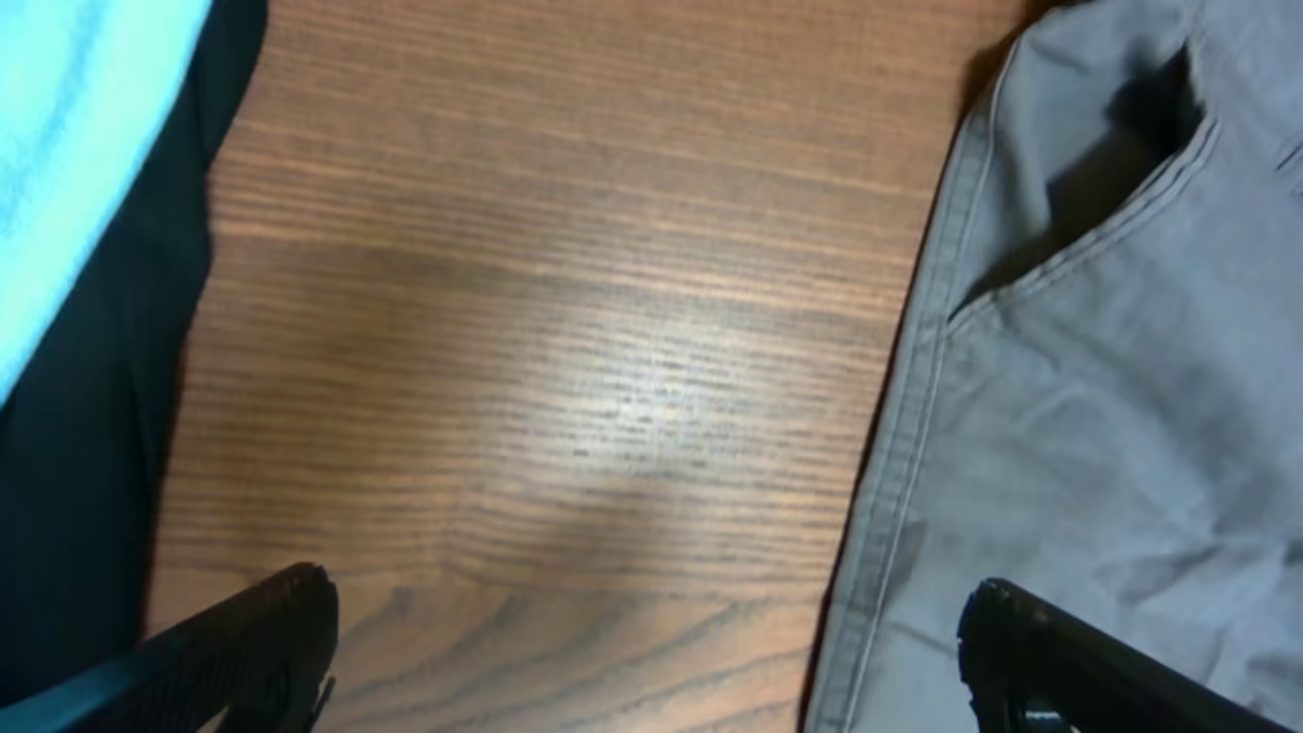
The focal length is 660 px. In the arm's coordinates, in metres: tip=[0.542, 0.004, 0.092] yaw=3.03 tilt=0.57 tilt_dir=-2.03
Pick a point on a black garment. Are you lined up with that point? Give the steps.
Black garment: at (88, 410)
Going straight down, the gripper lands at: (577, 511)
Error right in the picture ~ -0.116 m
Error up in the picture ~ 0.027 m
Picture right, in the arm's axes = (cos(yaw), sin(yaw)) = (cos(3.03), sin(3.03)) = (-0.994, 0.111)
Picture up, in the arm's axes = (-sin(yaw), cos(yaw)) = (-0.111, -0.994)
Move = error right * picture right + error up * picture up = -0.116 * (-0.994, 0.111) + 0.027 * (-0.111, -0.994) = (0.112, -0.040) m
Goal = tip + move = (0.542, 0.004) + (0.112, -0.040) = (0.654, -0.036) m
Length of the move = sqrt(0.112**2 + (-0.040)**2) = 0.119 m
Lined up (within 0.02 m)? 0.119 >= 0.02, so no
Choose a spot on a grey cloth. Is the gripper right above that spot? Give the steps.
Grey cloth: at (1084, 471)
Going straight down, the gripper lands at: (577, 511)
Error right in the picture ~ 0.174 m
Error up in the picture ~ 0.011 m
Picture right, in the arm's axes = (cos(yaw), sin(yaw)) = (cos(3.03), sin(3.03)) = (-0.994, 0.111)
Picture up, in the arm's axes = (-sin(yaw), cos(yaw)) = (-0.111, -0.994)
Move = error right * picture right + error up * picture up = 0.174 * (-0.994, 0.111) + 0.011 * (-0.111, -0.994) = (-0.174, 0.008) m
Goal = tip + move = (0.542, 0.004) + (-0.174, 0.008) = (0.368, 0.012) m
Length of the move = sqrt((-0.174)**2 + 0.008**2) = 0.174 m
Lined up (within 0.02 m)? 0.174 >= 0.02, so no
